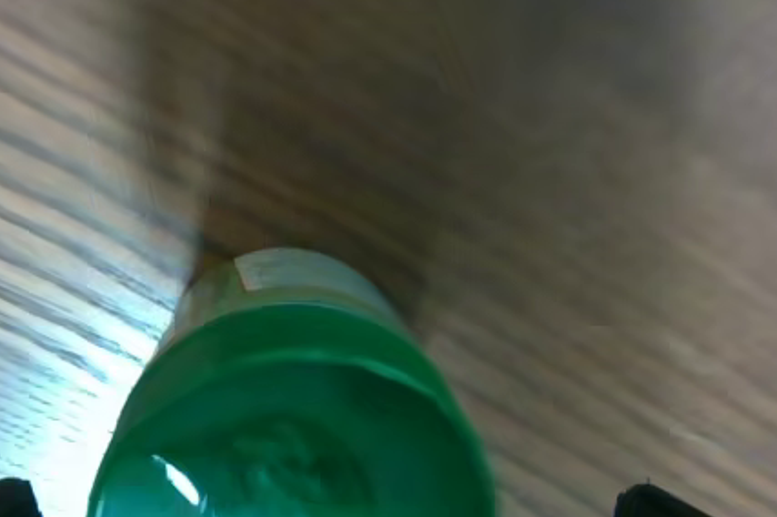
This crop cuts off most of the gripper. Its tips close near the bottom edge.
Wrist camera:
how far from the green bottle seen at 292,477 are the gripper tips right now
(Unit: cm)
1.0 cm
